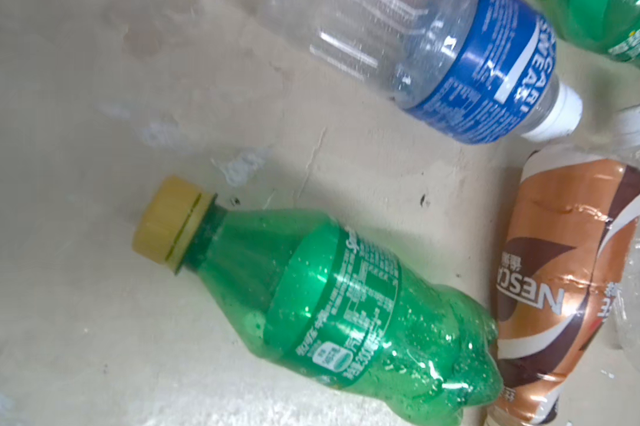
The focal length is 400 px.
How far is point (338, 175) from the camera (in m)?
0.20
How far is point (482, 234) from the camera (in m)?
0.24
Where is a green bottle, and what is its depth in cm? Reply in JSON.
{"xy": [323, 302], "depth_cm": 13.8}
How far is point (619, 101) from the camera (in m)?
0.28
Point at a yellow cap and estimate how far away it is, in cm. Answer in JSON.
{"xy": [173, 216], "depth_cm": 13.4}
